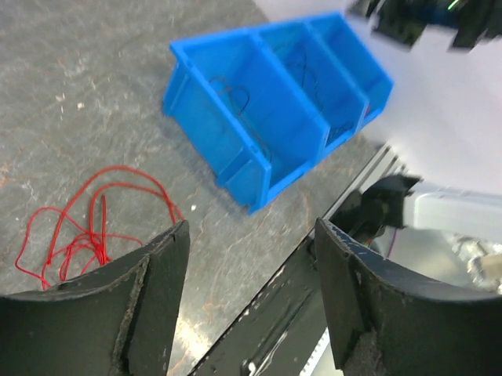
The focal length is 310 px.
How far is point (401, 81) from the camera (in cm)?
66.4
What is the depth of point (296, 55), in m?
0.600
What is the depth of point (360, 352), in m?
0.087
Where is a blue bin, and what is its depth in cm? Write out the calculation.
Pixel: (265, 98)
Edges: (227, 32), (323, 157)
Apparent span = √((323 - 227)² + (157 - 32)²) = 158 px
Real span ≈ 23.9 cm
Distance = focal length · real span / apparent span = 310 · 23.9 / 158 = 46.9 cm
